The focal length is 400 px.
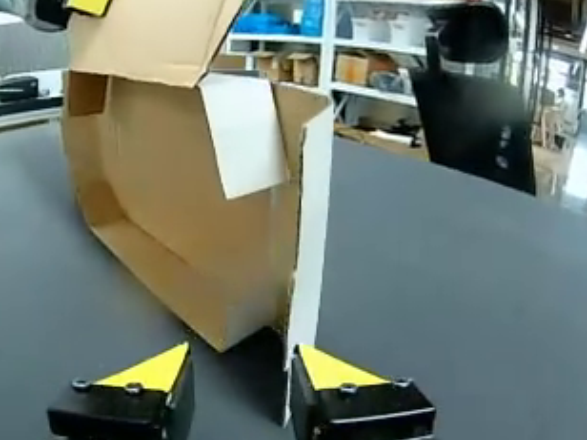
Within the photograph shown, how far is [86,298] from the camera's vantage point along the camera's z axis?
0.745ft

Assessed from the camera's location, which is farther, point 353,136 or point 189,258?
point 353,136

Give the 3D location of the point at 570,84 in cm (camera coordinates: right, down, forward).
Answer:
(311.4, -143.0, 346.9)

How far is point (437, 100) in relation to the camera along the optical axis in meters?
0.963

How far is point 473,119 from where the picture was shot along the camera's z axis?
2.899 feet

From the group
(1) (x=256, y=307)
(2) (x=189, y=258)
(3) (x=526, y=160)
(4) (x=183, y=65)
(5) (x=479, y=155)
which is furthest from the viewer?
(5) (x=479, y=155)

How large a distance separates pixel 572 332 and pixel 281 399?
224mm

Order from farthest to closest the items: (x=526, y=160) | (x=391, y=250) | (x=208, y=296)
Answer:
(x=526, y=160), (x=391, y=250), (x=208, y=296)

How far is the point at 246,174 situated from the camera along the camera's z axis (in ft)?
0.532

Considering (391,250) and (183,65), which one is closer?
(183,65)

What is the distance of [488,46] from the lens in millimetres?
790

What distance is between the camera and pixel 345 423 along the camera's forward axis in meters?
0.076

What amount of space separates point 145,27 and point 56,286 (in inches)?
6.89

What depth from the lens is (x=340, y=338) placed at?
22.6cm

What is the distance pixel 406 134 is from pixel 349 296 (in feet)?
9.964

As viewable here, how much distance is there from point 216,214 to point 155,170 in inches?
2.94

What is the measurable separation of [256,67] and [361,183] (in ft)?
10.561

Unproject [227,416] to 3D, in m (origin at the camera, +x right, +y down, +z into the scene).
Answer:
(-0.028, 0.089, 0.164)

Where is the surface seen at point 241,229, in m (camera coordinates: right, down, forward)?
(-0.030, 0.005, 0.228)

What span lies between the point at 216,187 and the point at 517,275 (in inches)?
10.59

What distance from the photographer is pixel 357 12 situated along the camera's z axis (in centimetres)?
284.5

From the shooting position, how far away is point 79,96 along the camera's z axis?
0.935 ft

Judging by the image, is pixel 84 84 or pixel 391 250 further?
pixel 391 250
